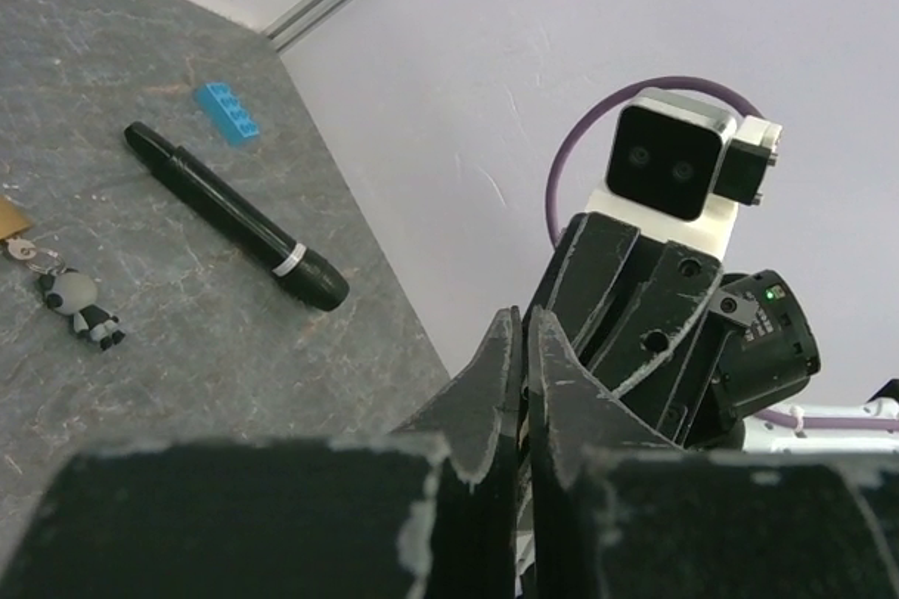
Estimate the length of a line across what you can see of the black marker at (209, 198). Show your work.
Physical span ~ 23.0 cm
Opposite edges: (125, 132), (340, 302)
Span in the image = sqrt((340 - 125)**2 + (302 - 132)**2) = 274 px
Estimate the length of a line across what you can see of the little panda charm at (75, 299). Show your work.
Physical span ~ 5.9 cm
Opposite edges: (47, 272), (120, 341)
Span in the image = sqrt((120 - 47)**2 + (341 - 272)**2) = 100 px
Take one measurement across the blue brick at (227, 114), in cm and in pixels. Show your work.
Physical span ~ 6.9 cm
Opposite edges: (206, 84), (247, 141)
Span in the image = sqrt((247 - 206)**2 + (141 - 84)**2) = 70 px
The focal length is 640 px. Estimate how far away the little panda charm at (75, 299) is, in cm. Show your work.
Distance from the camera = focal length * physical span / span in the image = 640 * 5.9 / 100 = 37.8 cm
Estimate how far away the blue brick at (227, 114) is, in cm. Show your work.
Distance from the camera = focal length * physical span / span in the image = 640 * 6.9 / 70 = 63.1 cm
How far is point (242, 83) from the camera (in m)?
0.752
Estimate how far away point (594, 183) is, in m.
0.827
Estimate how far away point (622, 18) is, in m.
0.814
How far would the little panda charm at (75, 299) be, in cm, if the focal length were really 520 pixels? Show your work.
Distance from the camera = focal length * physical span / span in the image = 520 * 5.9 / 100 = 30.7 cm
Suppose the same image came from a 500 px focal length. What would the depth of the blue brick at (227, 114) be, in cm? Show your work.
Distance from the camera = focal length * physical span / span in the image = 500 * 6.9 / 70 = 49.3 cm
